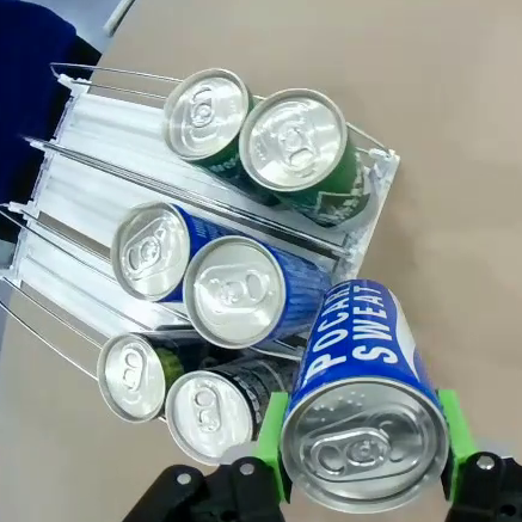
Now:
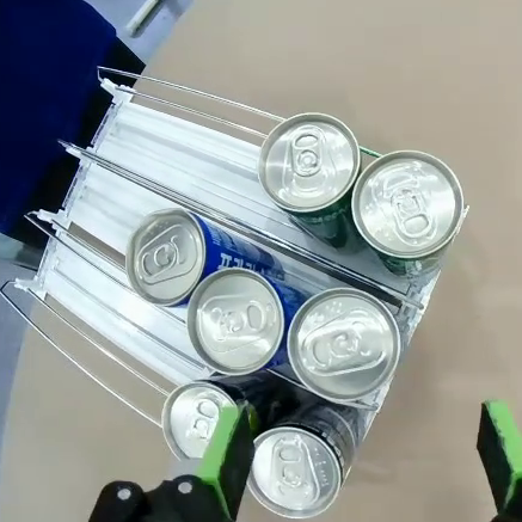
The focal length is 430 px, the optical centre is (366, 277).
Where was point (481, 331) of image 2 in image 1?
[423, 279]
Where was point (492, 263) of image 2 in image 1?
[430, 209]
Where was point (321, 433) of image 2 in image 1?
[234, 377]
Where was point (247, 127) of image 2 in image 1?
hidden
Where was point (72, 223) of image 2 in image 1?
[41, 213]
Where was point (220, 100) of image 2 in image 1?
[165, 81]
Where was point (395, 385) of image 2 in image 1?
hidden
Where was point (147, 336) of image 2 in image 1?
[108, 309]
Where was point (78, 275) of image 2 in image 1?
[47, 259]
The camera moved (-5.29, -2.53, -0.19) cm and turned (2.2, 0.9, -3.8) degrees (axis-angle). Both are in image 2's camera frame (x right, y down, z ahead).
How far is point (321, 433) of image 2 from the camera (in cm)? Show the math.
Match in image 1: (234, 377)
Lens distortion: too large to triangulate
Depth by eye ≈ 21.3 cm
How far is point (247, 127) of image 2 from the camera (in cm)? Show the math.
Match in image 1: hidden, so can't triangulate
Depth by eye ≈ 36.2 cm
